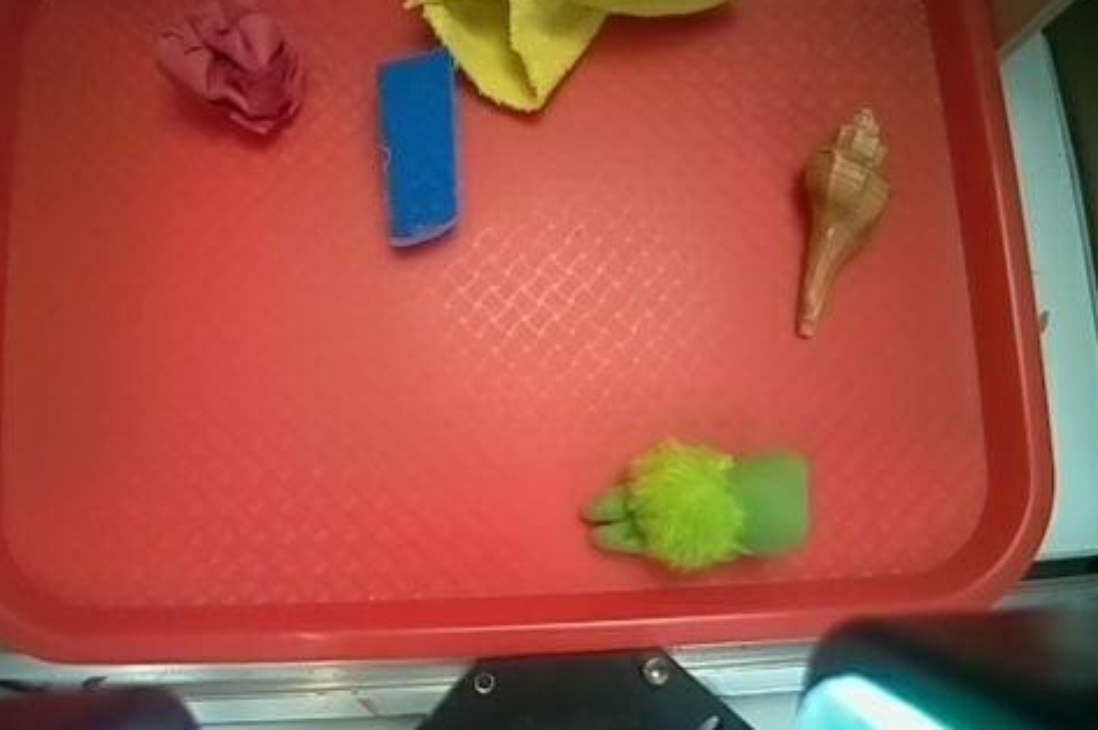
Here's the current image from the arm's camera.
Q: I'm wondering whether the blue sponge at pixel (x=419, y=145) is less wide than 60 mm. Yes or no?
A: Yes.
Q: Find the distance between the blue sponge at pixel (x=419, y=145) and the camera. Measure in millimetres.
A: 274 mm.
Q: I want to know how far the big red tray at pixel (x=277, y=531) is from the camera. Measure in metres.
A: 0.280 m.
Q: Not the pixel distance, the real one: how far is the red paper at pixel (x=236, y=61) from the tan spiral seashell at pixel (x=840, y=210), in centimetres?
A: 22.2 cm.
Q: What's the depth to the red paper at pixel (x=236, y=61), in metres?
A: 0.263 m.
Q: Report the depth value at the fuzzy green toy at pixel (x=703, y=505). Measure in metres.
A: 0.253 m.
